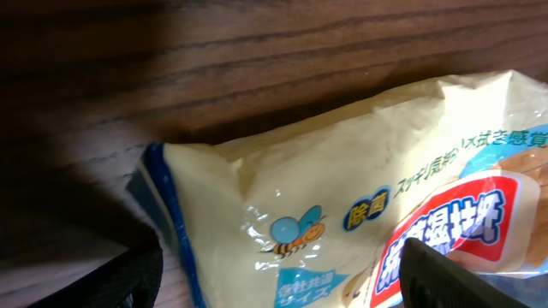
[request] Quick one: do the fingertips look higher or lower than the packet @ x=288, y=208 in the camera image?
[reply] lower
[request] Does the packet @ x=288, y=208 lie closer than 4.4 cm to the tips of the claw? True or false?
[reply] true
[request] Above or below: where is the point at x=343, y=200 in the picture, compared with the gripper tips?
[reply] above
